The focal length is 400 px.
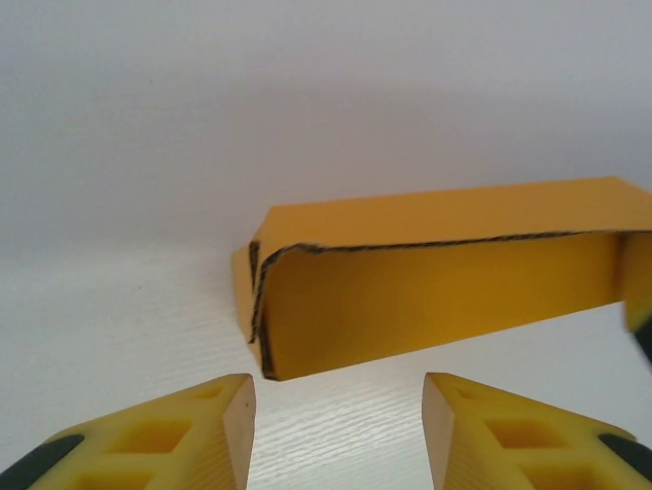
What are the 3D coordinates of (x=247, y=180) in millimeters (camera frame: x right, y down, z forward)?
(-42, -34, 217)

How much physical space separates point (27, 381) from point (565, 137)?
0.353m

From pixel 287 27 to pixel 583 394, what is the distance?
306 mm

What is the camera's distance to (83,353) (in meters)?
0.188

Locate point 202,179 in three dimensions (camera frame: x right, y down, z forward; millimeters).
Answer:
(-65, -34, 210)

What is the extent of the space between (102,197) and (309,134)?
11.2 cm

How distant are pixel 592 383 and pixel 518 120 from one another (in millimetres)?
189

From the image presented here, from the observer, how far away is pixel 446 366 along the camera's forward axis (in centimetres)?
24.6

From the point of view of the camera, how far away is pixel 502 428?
0.232ft

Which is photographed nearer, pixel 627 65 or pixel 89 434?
pixel 89 434

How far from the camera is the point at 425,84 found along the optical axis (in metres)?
0.254

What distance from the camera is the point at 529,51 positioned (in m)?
0.282

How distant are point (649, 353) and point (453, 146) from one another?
6.58 inches

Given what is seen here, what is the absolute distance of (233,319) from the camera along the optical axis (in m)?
0.210

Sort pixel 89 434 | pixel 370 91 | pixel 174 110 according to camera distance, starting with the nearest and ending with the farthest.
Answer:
pixel 89 434
pixel 174 110
pixel 370 91

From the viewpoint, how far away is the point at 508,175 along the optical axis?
26.9 cm

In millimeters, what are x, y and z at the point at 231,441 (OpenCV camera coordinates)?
(-18, 38, 77)

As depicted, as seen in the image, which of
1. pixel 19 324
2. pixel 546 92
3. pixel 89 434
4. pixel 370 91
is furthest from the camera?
pixel 546 92

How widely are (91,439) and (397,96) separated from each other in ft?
0.771

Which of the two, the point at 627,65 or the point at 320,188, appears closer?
the point at 320,188

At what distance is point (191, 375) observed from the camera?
0.663 ft

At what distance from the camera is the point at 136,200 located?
0.199 metres

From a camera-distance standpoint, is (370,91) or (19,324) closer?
(19,324)
